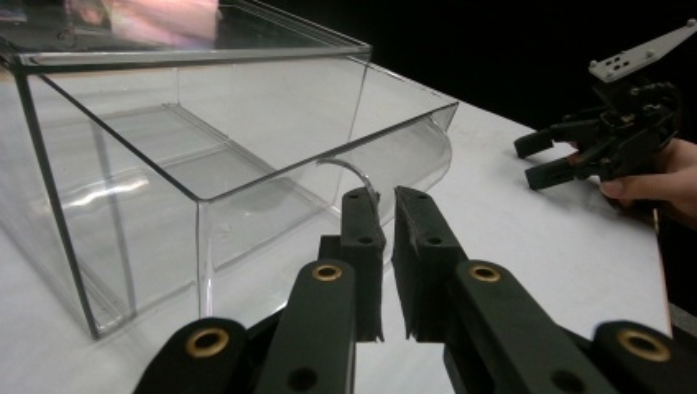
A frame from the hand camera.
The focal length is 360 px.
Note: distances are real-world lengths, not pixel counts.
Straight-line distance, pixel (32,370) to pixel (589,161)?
404 mm

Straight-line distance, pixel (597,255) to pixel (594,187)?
155 mm

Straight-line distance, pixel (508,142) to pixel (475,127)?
47 mm

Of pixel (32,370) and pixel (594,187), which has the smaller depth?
pixel (32,370)

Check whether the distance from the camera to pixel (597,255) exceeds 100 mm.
yes

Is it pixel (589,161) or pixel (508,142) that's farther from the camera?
pixel (508,142)

